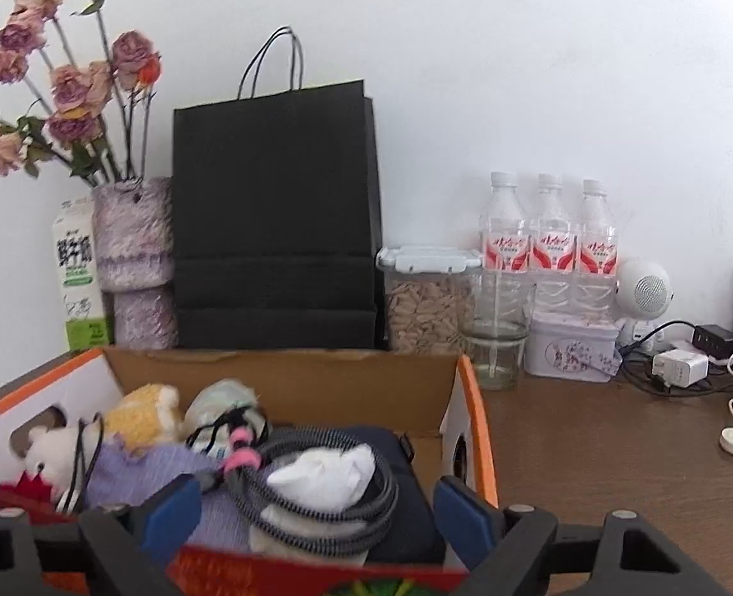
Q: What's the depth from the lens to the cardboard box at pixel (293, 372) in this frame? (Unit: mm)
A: about 376 mm
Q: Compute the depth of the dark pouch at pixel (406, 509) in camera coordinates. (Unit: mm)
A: about 232 mm
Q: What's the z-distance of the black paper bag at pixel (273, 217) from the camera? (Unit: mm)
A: about 546 mm
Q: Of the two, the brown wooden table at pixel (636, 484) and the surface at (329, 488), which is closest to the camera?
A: the surface at (329, 488)
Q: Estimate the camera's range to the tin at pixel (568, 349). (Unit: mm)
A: about 498 mm
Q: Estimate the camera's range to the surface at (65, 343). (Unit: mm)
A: about 758 mm
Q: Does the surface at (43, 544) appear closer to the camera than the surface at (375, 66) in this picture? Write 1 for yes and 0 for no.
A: 1
